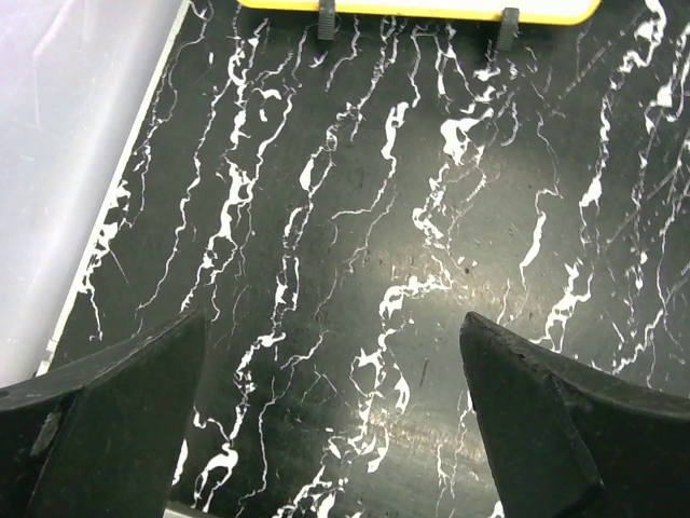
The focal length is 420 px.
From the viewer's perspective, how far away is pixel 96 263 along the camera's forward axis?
347 millimetres

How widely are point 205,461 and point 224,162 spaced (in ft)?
0.797

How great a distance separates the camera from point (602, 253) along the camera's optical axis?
34.9 cm

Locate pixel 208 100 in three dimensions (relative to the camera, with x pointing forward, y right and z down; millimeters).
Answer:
(359, -110, -137)

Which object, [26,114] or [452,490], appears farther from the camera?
[452,490]

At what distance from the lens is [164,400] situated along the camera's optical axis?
4.41 inches

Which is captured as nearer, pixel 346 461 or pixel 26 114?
pixel 26 114

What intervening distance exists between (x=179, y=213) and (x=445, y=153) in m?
0.228

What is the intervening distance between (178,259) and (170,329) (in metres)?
0.245

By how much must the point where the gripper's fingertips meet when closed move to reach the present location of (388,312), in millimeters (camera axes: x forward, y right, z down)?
(195, 44, 22)

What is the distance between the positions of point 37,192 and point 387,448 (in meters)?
0.330

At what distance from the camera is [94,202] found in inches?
13.85

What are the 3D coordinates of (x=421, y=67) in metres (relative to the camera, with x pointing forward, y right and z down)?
(0.362, 0.072, -0.167)

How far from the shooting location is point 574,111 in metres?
0.360

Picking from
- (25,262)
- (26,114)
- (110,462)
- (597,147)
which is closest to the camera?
(110,462)

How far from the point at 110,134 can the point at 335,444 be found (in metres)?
0.318

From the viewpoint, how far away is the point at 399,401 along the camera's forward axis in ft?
1.109

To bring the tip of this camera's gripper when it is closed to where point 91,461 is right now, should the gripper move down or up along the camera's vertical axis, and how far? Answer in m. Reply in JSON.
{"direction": "down", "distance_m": 0.019}

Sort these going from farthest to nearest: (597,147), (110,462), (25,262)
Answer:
(597,147) → (25,262) → (110,462)

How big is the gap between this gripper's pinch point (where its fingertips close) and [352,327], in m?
0.197

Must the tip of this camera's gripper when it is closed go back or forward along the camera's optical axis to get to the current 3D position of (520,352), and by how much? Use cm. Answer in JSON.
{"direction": "back", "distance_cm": 5.0}

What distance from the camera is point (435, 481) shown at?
0.333 metres

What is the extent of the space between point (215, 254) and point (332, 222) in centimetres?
10.0

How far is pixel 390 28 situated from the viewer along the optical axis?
14.38 inches

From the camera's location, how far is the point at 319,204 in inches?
13.84

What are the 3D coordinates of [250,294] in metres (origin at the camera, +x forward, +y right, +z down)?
(0.345, -0.070, 0.026)

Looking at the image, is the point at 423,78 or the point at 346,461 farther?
the point at 423,78
